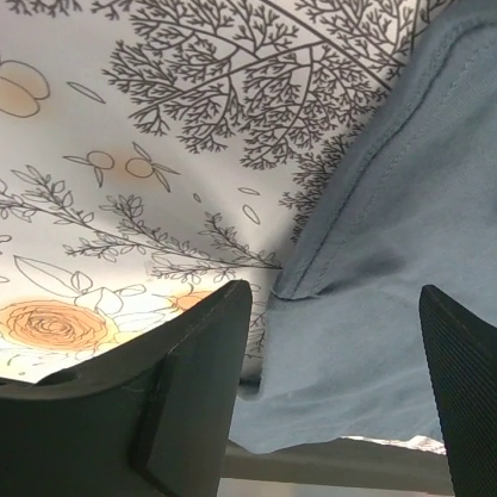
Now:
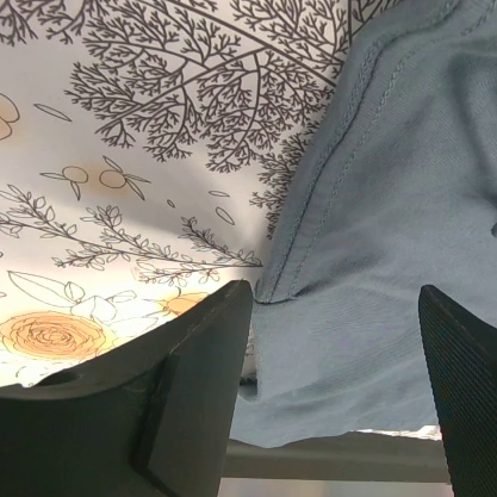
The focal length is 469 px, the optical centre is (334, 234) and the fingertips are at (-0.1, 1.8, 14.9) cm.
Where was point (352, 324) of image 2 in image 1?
[363, 328]
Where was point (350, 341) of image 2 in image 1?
[358, 345]
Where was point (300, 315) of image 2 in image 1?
[316, 315]
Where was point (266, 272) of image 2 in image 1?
[292, 267]
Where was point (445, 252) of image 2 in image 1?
[474, 261]
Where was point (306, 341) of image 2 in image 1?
[315, 343]
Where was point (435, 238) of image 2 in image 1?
[468, 246]
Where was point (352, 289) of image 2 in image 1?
[373, 291]
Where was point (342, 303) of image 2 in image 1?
[359, 306]
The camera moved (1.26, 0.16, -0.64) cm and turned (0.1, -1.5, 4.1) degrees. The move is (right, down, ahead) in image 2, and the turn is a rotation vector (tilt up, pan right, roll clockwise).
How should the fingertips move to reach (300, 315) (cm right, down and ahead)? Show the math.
Match in image 1: (316, 315)
Lens distortion: small
Corrected for the turn = (316, 315) rotated by (-0.1, 1.5, -4.1) degrees = (334, 316)
Disparity in x = 334 - 300 = 34 px
Pixels from centre = 334 - 334 = 0 px
Depth = (focal length × move right - pixels from centre × move ahead) / disparity = (469 × 1.26 - 0 × (-0.64)) / 34 = (590.94 - 0) / 34 = 590.94 / 34 = 17.4 cm
Right of the camera = (x - centre x) × depth / focal length = (300 - 334) × 17.4 / 469 = -1.3 cm
Down from the camera = (y - centre y) × depth / focal length = (315 - 234) × 17.4 / 469 = 3.0 cm
Offset = (right, down, depth) - fingertips = (-1.3, 3.0, 17.4) - (-0.1, 1.8, 14.9) = (-1.2, 1.2, 2.5) cm
Would the fingertips close on that exact spot? no
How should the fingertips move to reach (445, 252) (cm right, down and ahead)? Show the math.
Match in image 1: (474, 261)
Lens distortion: small
Corrected for the turn = (474, 261) rotated by (-0.1, 1.5, -4.1) degrees = (489, 251)
Disparity in x = 489 - 445 = 44 px
Pixels from centre = 489 - 334 = 155 px
Depth = (focal length × move right - pixels from centre × move ahead) / disparity = (469 × 1.26 - 155 × (-0.64)) / 44 = (590.94 - (-99.2)) / 44 = 690.14 / 44 = 15.7 cm
Right of the camera = (x - centre x) × depth / focal length = (445 - 334) × 15.7 / 469 = 3.7 cm
Down from the camera = (y - centre y) × depth / focal length = (252 - 234) × 15.7 / 469 = 0.6 cm
Offset = (right, down, depth) - fingertips = (3.7, 0.6, 15.7) - (-0.1, 1.8, 14.9) = (3.8, -1.2, 0.8) cm
Would the fingertips close on that exact spot? maybe
